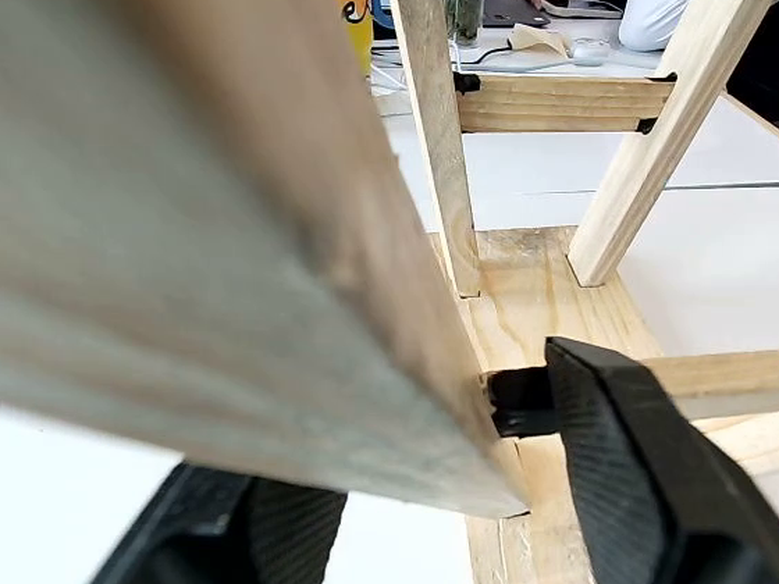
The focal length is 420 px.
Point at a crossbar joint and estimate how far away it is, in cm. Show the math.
Pixel: (516, 402)
Edge pixels: (516, 369), (526, 437)
Apparent span = √((526 - 516)² + (437 - 369)²) = 69 px
True span ≈ 1.8 cm
Depth = focal length · true span / apparent span = 420 · 1.8 / 69 = 11.0 cm
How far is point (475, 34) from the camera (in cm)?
68.1
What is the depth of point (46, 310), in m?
0.033
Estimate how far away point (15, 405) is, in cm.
4.0
